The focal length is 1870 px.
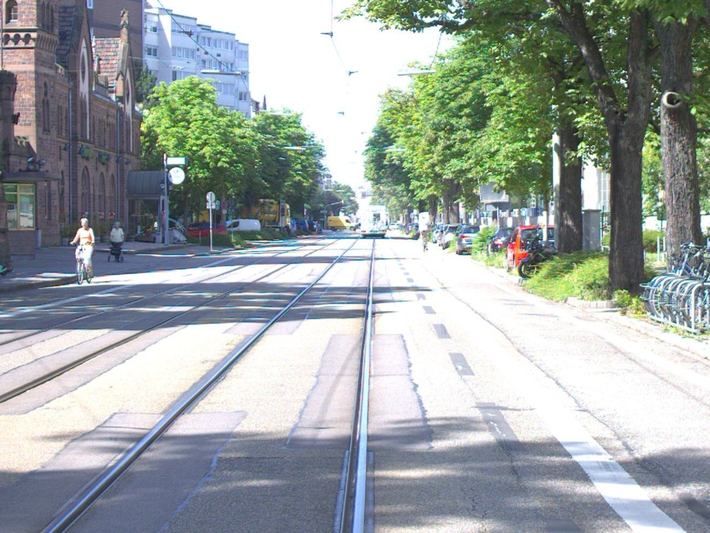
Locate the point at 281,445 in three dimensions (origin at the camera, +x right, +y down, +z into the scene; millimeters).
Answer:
(-478, 1163, 12246)

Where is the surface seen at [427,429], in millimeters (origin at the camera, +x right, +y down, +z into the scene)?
(517, 1148, 13275)

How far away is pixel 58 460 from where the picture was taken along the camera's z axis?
11603mm

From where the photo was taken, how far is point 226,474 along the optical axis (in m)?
10.9

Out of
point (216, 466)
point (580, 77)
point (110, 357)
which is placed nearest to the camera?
point (216, 466)

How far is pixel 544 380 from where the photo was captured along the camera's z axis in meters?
17.4

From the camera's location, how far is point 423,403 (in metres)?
15.1

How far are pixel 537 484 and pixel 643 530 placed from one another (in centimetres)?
148

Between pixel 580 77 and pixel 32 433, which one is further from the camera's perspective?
pixel 580 77

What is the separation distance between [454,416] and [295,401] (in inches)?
65.4

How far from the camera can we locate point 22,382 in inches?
683

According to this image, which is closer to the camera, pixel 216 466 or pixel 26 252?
pixel 216 466

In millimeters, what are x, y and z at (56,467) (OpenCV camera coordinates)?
(-1811, 1208, 11385)

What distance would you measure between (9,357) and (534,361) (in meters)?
5.67

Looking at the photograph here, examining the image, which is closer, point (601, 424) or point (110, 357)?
point (601, 424)

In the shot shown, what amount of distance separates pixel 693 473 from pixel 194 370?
8.08m

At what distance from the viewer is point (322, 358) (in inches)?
783

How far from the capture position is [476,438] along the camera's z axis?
41.7 feet

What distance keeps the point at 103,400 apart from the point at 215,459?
3.81m

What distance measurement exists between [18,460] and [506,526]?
3676mm

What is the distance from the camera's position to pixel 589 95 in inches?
1748

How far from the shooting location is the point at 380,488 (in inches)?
413

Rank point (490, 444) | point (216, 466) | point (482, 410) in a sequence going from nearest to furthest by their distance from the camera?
point (216, 466), point (490, 444), point (482, 410)
